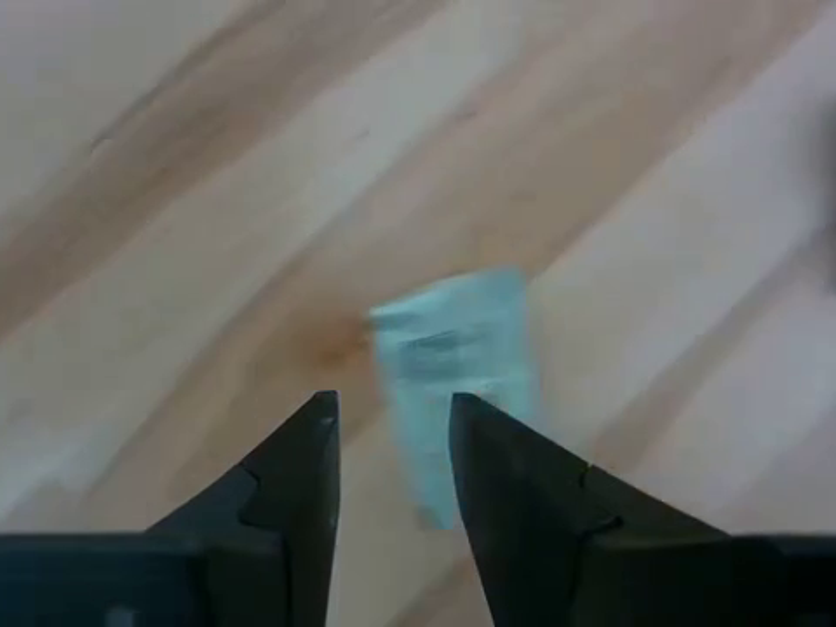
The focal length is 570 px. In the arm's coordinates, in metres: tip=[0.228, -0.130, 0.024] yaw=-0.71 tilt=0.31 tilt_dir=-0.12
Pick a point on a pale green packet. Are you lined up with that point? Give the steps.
Pale green packet: at (451, 330)
Where the gripper would land: (365, 384)
Offset right in the picture ≈ 0.021 m
Offset up in the picture ≈ 0.013 m
Picture right, in the arm's axes = (cos(yaw), sin(yaw)) = (cos(-0.71), sin(-0.71)) = (0.758, -0.652)
Picture up, in the arm's axes = (-sin(yaw), cos(yaw)) = (0.652, 0.758)
Move = offset right * picture right + offset up * picture up = 0.021 * (0.758, -0.652) + 0.013 * (0.652, 0.758) = (0.024, -0.004) m
New position = tip + move = (0.228, -0.130) + (0.024, -0.004) = (0.252, -0.134) m
Length of the move = sqrt(0.024^2 + (-0.004)^2) = 0.024 m
Lined up (within 0.02 m)? 0.024 >= 0.02, so no
